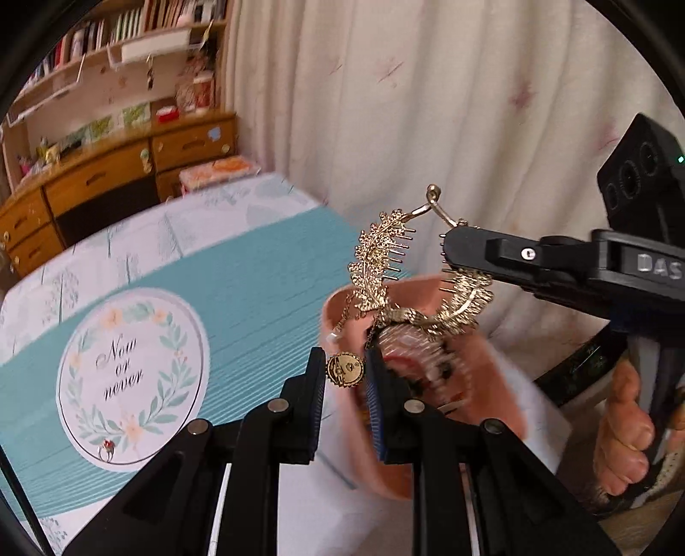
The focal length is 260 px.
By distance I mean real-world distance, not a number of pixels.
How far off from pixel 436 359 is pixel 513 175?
0.224m

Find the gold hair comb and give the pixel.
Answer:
(385, 265)

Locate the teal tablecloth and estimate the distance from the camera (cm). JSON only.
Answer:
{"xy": [256, 278], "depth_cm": 28.4}

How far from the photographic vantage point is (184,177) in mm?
687

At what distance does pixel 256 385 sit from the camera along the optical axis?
0.658ft

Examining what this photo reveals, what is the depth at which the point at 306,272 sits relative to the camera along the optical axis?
0.300m

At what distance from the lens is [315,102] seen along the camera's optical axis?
0.478 m

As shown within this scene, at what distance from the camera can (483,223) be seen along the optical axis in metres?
0.300

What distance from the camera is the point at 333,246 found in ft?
1.119

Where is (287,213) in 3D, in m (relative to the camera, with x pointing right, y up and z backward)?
(-0.083, 0.117, -0.385)

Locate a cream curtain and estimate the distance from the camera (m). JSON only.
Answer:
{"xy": [428, 107], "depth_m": 0.307}

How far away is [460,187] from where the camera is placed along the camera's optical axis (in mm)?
285

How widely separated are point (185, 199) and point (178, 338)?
0.301 meters

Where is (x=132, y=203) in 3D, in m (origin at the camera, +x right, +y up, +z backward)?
(-0.814, 0.337, -0.742)

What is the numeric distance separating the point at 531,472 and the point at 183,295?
1.020ft

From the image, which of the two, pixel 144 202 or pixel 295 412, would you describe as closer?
pixel 295 412

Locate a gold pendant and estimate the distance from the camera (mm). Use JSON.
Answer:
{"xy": [346, 370], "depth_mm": 121}

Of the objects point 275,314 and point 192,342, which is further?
point 275,314

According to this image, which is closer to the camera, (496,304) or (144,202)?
(496,304)

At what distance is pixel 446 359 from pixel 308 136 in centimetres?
56.3

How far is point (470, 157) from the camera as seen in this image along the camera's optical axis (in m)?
0.258
